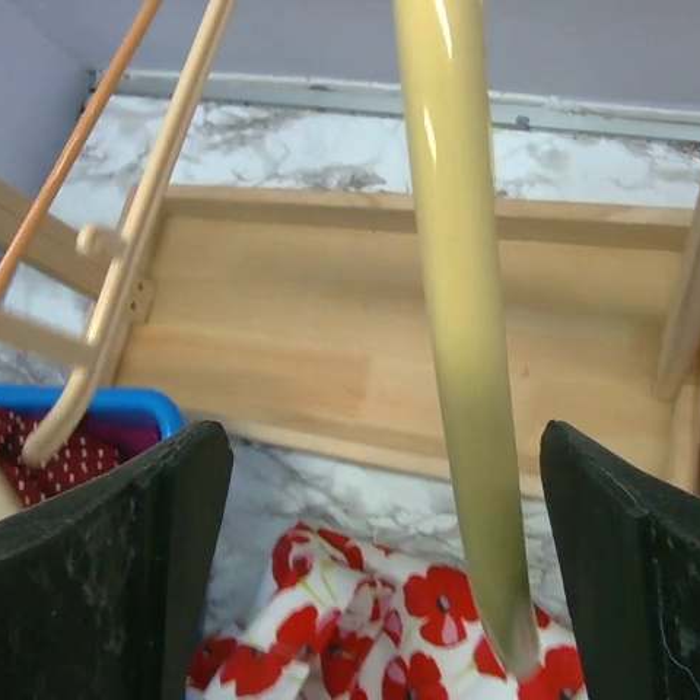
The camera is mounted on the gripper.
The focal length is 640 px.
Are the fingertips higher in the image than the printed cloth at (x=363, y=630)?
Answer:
Yes.
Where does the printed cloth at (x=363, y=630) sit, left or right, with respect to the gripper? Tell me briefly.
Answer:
With respect to the fingers, the printed cloth at (x=363, y=630) is located on the left.
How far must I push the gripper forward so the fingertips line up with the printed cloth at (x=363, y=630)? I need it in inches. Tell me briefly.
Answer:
The axial distance from the jaws to the printed cloth at (x=363, y=630) is 2.6 inches.
